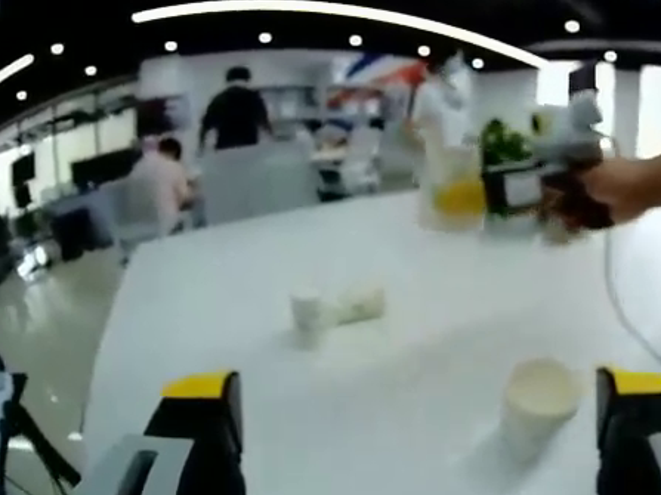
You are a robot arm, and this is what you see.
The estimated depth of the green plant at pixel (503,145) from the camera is 0.707m.
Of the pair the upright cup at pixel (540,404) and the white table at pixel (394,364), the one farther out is the white table.
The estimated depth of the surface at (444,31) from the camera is 3.560m.
